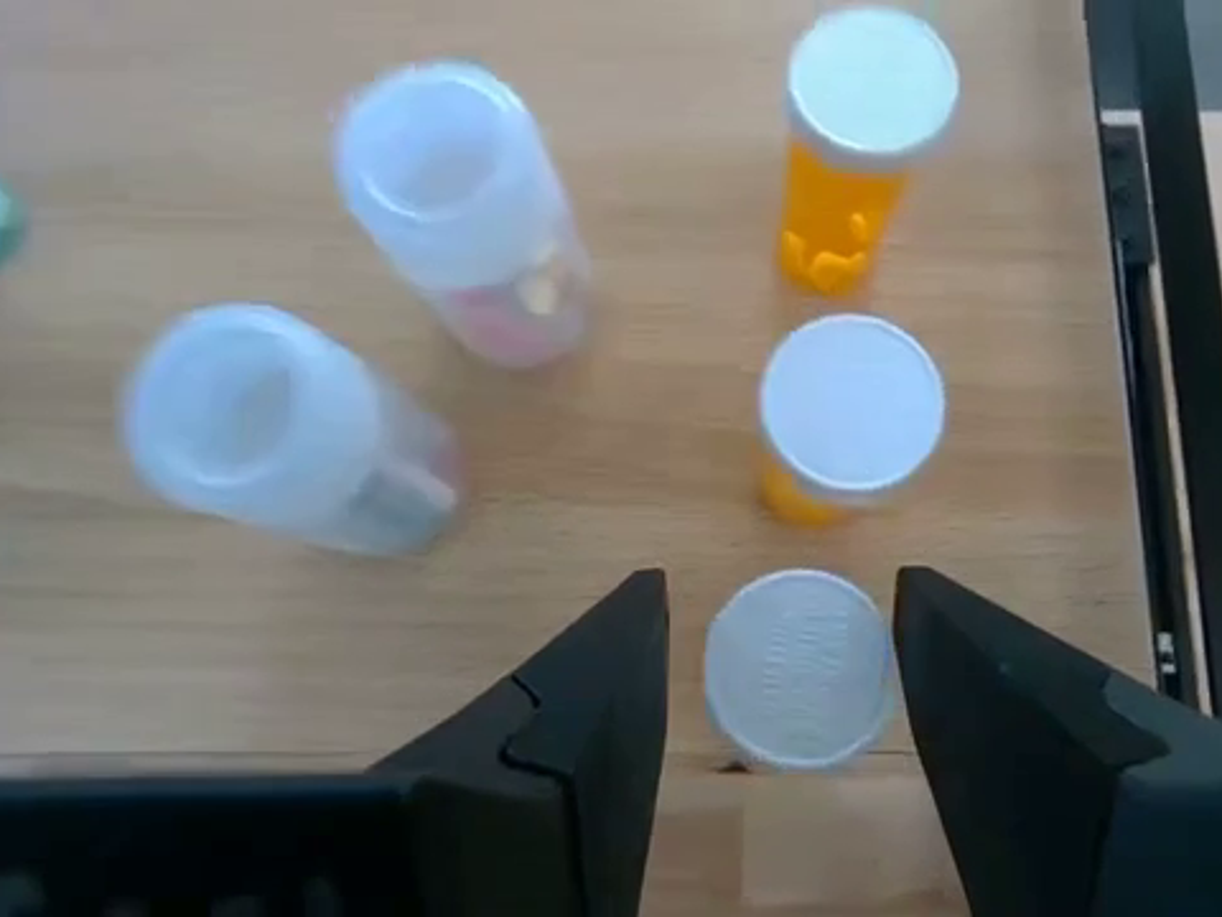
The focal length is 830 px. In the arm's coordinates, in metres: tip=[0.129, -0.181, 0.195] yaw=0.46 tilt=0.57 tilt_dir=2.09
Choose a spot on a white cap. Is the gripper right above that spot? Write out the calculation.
White cap: pixel (798, 648)
Spot straight below the gripper: (796, 601)
Gap right in the image ≈ -0.001 m
Gap up in the image ≈ -0.006 m
Image right, in the arm's axes = (cos(yaw), sin(yaw)) = (cos(0.46), sin(0.46)) = (0.896, 0.444)
Image up, in the arm's axes = (-sin(yaw), cos(yaw)) = (-0.444, 0.896)
Move = gap right · image right + gap up · image up = -0.001 · (0.896, 0.444) + (-0.006) · (-0.444, 0.896) = (0.002, -0.006) m
New position = tip + move = (0.129, -0.181) + (0.002, -0.006) = (0.131, -0.187) m
Distance to move = √(0.002² + (-0.006)²) = 0.006 m
Lined up (within 0.02 m)? 0.006 < 0.02, so yes
